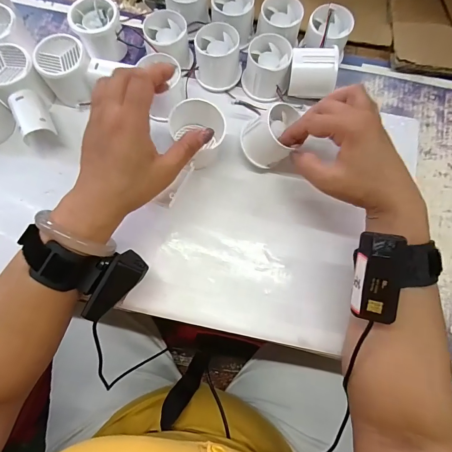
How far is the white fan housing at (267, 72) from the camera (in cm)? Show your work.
Endpoints: (267, 33), (268, 102)
Physical size ≈ 8.3 cm
Size in the image = √((268 − 267)² + (102 − 33)²) = 69 px
Focal length ≈ 310 px
Distance = focal length × physical size / size in the image = 310 × 8.3 / 69 = 37.3 cm
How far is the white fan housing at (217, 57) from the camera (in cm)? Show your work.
Endpoints: (216, 21), (220, 92)
Physical size ≈ 8.5 cm
Size in the image = √((220 − 216)² + (92 − 21)²) = 71 px
Distance = focal length × physical size / size in the image = 310 × 8.5 / 71 = 37.1 cm
